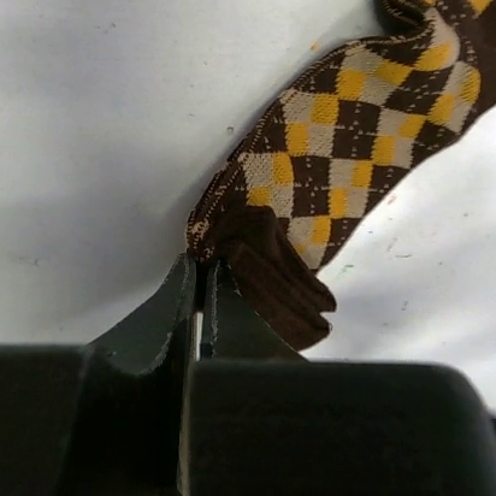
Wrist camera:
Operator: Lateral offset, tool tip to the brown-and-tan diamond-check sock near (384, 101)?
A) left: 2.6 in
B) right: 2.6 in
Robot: B
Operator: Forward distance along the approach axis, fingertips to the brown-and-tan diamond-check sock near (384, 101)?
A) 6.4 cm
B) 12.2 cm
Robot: A
